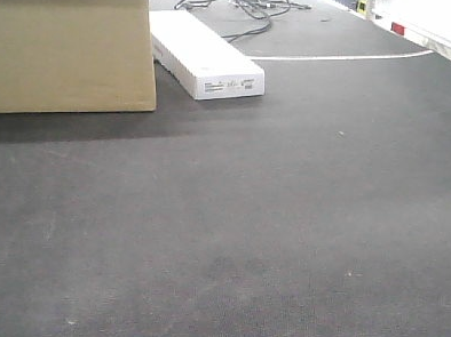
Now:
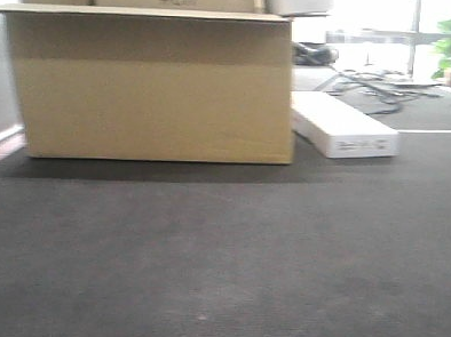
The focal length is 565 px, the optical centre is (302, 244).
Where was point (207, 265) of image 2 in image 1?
[73, 254]
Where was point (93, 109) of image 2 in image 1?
out of view
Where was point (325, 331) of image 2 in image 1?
[194, 324]
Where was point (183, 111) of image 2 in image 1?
[28, 59]
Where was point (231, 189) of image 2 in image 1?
[92, 149]
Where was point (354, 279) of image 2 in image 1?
[221, 258]
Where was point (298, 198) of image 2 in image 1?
[164, 158]
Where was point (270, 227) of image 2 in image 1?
[136, 200]
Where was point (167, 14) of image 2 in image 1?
out of view
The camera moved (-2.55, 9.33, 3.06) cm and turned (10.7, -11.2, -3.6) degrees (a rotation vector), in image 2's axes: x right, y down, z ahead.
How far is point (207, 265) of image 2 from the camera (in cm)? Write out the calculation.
Same point in image 1: (73, 254)
Lens distortion: small
Without the rotation = (73, 254) rotated by (-10.7, 11.2, 3.6) degrees = (187, 347)
Disparity in y = 347 − 265 = 82 px
Pixels from centre = 347 − 244 = 103 px
Depth = (focal length × move down − pixels from centre × move ahead) ÷ disparity = (565 × 9.33 − 103 × 3.06) ÷ 82 = (5271.45 − 315.18) ÷ 82 = 4956.27 ÷ 82 = 60.4 cm
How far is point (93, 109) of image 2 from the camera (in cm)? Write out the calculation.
Same point in image 1: out of view, so can't triangulate
Estimated depth ≈ 94.4 cm
